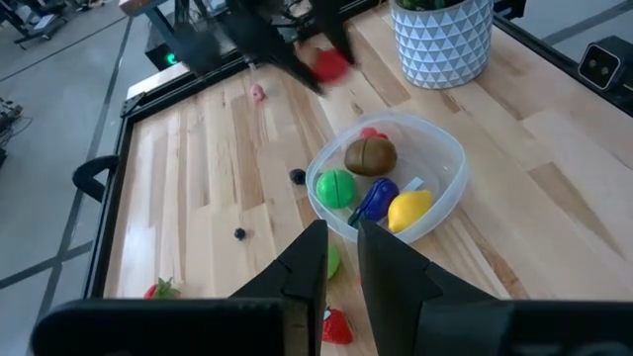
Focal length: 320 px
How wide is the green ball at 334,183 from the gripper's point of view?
My estimate is 4.6 centimetres.
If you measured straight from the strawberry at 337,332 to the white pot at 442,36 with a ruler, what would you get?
Around 37.5 centimetres.
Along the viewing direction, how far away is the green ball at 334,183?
Looks like 37.6 centimetres.
